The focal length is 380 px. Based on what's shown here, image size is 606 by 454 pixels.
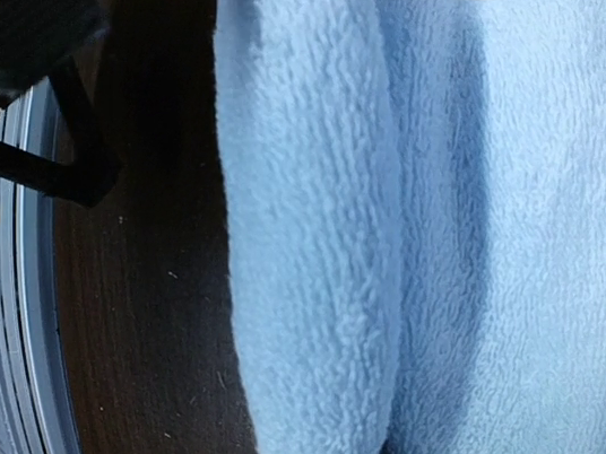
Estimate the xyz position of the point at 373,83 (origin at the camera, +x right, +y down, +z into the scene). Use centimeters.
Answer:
(1.1, -2.4, 5.9)

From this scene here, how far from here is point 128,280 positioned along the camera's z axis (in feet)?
0.42

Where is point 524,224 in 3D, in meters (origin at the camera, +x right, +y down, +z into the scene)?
(0.045, -0.001, 0.069)

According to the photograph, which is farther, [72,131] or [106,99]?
[106,99]

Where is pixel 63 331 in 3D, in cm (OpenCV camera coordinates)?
(-11.4, 4.9, 15.3)

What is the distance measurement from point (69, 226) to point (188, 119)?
0.264 feet

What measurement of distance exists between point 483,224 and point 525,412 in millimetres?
41

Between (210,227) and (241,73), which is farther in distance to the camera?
(210,227)

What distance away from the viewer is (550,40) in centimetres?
6.4

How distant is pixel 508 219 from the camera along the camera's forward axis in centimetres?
7.1

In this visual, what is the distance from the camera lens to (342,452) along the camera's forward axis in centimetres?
5.5

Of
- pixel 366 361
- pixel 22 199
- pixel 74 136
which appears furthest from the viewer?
pixel 22 199

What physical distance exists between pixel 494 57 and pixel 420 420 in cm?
7.9

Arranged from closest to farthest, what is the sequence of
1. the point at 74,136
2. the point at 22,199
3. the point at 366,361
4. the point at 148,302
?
1. the point at 366,361
2. the point at 74,136
3. the point at 148,302
4. the point at 22,199

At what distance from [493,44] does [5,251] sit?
25.1 centimetres

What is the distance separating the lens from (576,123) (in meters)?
0.06

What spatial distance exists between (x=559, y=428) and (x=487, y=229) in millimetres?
46

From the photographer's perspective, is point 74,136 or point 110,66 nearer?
point 74,136

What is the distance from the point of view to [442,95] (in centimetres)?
7.5

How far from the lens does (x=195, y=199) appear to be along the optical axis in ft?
0.38

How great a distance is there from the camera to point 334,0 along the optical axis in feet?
0.18

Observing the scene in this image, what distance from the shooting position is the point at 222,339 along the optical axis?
111 millimetres

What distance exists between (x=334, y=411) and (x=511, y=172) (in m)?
0.06
